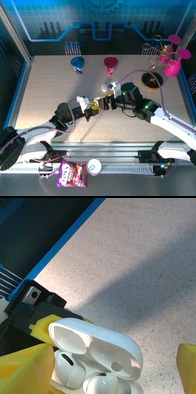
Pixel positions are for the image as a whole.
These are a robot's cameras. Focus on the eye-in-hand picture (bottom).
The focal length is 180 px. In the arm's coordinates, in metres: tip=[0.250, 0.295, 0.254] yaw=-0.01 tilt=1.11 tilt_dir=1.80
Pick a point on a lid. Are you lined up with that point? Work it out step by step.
Lid: at (99, 346)
Spot straight below the gripper: (115, 353)
Error right in the image ≈ -0.005 m
Error up in the image ≈ 0.002 m
Image right, in the arm's axes = (cos(yaw), sin(yaw)) = (cos(-0.01), sin(-0.01)) = (1.000, -0.010)
Image up, in the arm's axes = (-sin(yaw), cos(yaw)) = (0.010, 1.000)
Move = error right * image right + error up * image up = -0.005 * (1.000, -0.010) + 0.002 * (0.010, 1.000) = (-0.005, 0.002) m
Goal = tip + move = (0.250, 0.295) + (-0.005, 0.002) = (0.245, 0.297) m
Distance to move = sqrt((-0.005)^2 + 0.002^2) = 0.005 m
Lined up (within 0.02 m)? 0.005 < 0.02, so yes
